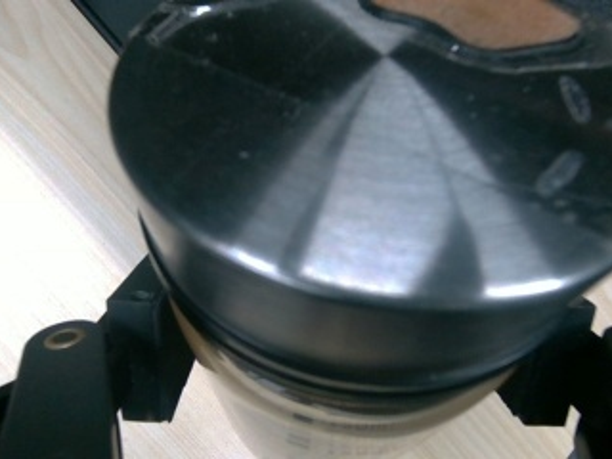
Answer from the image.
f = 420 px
What's the camera depth reading for the point at (8, 60)?
~34.0 centimeters

The point at (12, 213) is how far from the camera?
~34.0 centimeters

Next, the distance between the point at (12, 134) and the point at (171, 440).
~29.1 centimeters

Distance of the point at (83, 209) from the lens?
~34.6 centimeters

how far away is the point at (12, 134) from the camera in this shot
~34.0 centimeters

Where along the depth axis is the point at (23, 144), counting from the camera?
~34.1 centimeters

What's the range from the camera to the point at (10, 152)?
~34.0 centimeters

